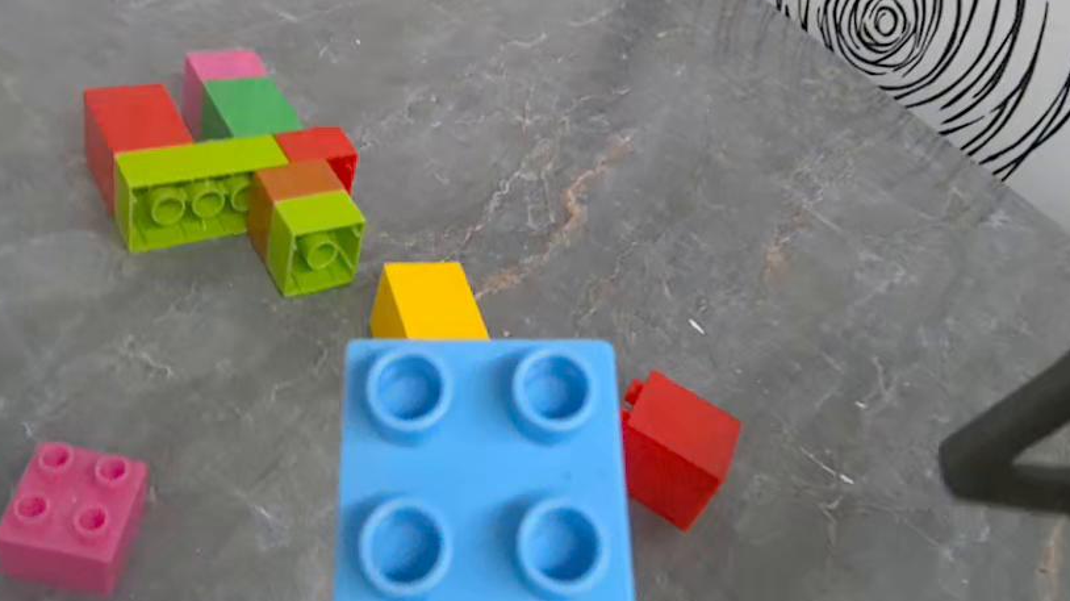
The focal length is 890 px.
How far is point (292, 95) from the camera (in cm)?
44.8
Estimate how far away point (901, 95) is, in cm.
71.0
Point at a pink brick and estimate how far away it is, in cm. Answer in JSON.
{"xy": [79, 499], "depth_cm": 25.6}
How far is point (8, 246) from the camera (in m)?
0.334
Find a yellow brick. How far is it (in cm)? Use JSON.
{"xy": [421, 308], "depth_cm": 32.7}
